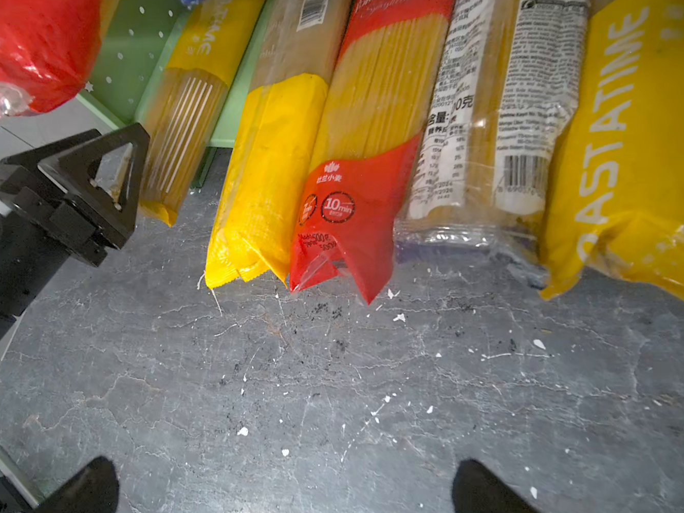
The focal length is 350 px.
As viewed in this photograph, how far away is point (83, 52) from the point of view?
0.145m

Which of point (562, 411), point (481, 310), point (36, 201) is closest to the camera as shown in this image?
point (36, 201)

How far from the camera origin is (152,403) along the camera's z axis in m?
0.386

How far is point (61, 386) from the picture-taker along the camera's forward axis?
435 millimetres

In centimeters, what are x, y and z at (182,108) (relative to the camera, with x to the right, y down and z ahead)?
(-15.5, -13.3, 31.7)

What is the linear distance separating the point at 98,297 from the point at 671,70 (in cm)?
60.8

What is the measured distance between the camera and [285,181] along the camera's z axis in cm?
25.0

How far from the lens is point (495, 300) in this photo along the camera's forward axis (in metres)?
0.333

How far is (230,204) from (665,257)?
23.6 cm

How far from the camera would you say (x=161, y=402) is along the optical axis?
1.258 ft

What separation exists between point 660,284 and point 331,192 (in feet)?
0.518

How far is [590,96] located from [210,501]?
42.7cm

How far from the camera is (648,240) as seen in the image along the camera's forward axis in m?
0.171

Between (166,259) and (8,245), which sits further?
(166,259)

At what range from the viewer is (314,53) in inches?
11.05

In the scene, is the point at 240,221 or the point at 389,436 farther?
the point at 389,436

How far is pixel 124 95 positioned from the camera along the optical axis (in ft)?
1.215

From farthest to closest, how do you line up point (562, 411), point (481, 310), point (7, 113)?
point (481, 310)
point (562, 411)
point (7, 113)

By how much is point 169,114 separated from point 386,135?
21.5 cm

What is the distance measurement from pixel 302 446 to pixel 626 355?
273mm

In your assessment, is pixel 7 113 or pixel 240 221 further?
pixel 240 221

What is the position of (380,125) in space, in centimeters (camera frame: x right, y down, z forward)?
(2.2, -8.0, 23.8)

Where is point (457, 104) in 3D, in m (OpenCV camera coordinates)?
(0.066, -0.084, 0.225)
